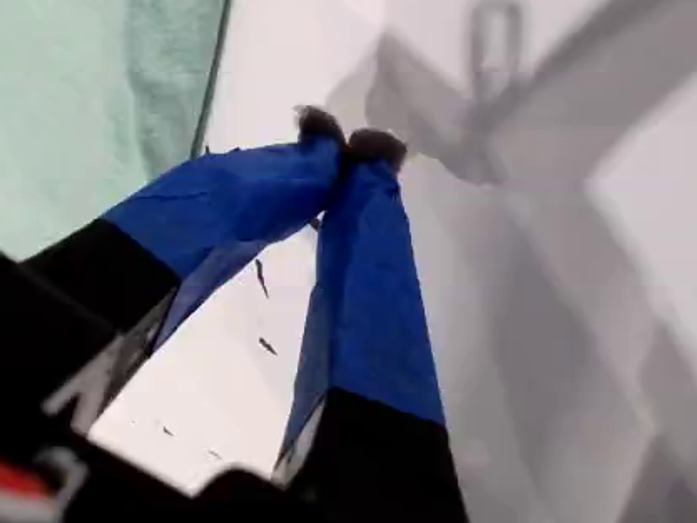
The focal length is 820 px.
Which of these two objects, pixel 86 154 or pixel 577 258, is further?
pixel 86 154

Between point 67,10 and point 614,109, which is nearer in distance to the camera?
point 614,109

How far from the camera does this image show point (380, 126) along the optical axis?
7.14 inches

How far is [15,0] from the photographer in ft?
0.855

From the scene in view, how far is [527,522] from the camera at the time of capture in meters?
0.186

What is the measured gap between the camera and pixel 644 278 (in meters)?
0.155

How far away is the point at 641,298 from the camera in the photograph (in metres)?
0.157

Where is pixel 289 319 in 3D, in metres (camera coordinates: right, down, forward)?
(-0.016, 0.016, 0.219)

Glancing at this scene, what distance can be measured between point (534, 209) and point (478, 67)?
31 millimetres

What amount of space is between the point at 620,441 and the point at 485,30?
0.283 feet

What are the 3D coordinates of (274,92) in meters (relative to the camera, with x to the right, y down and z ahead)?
(-0.018, -0.041, 0.198)

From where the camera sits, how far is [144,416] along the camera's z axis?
0.275 m

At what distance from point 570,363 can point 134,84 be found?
139 millimetres

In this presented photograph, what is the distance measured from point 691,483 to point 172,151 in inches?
5.88

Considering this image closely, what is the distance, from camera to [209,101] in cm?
21.2

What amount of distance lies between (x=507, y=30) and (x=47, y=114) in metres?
0.168

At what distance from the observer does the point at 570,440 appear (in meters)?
0.175

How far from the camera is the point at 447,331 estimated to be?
0.188 meters

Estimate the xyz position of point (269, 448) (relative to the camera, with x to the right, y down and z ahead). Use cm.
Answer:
(-2.3, 5.4, 23.7)

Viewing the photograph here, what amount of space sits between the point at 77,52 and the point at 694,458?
196 mm
